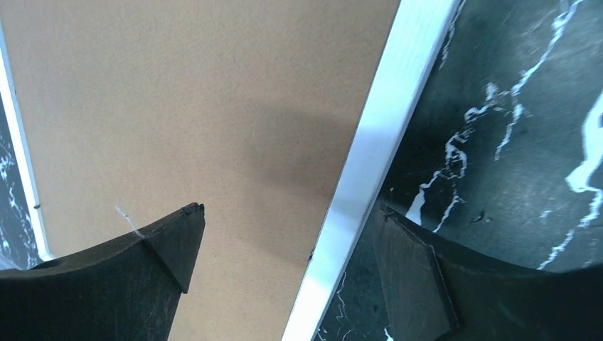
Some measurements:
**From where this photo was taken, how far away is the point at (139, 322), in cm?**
8.8

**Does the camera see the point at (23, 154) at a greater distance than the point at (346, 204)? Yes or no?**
yes

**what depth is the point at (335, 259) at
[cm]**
17.7

